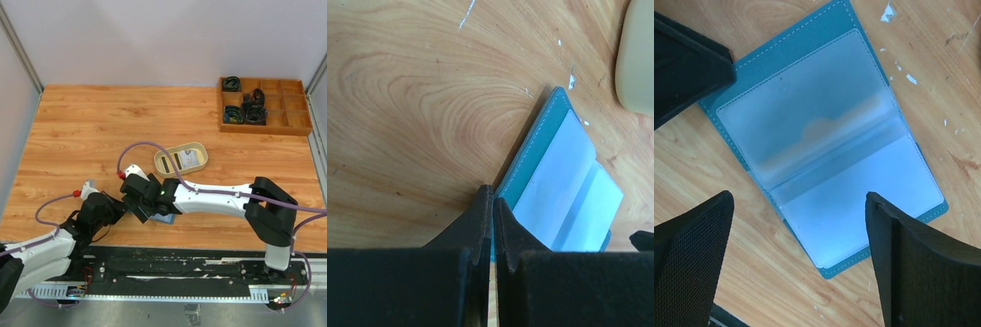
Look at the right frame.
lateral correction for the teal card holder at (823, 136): Right
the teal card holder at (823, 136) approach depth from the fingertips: 5 cm
